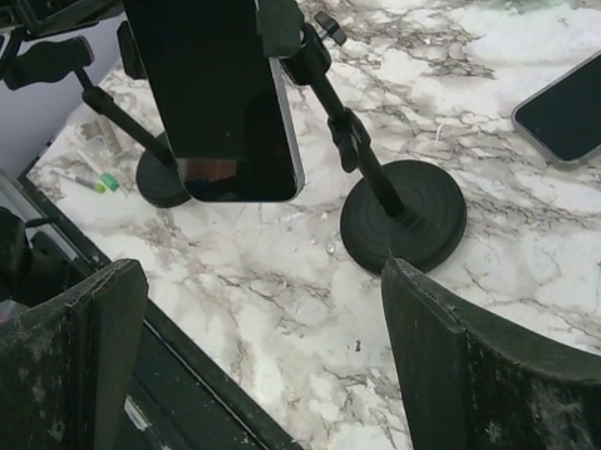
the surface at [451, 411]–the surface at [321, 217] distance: 15.7 inches
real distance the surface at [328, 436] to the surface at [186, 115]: 11.5 inches
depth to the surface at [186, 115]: 8.9 inches
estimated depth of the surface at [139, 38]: 8.4 inches
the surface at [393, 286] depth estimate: 5.3 inches
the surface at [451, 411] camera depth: 3.6 inches
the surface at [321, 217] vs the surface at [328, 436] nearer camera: The surface at [328, 436]
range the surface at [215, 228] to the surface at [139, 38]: 13.3 inches
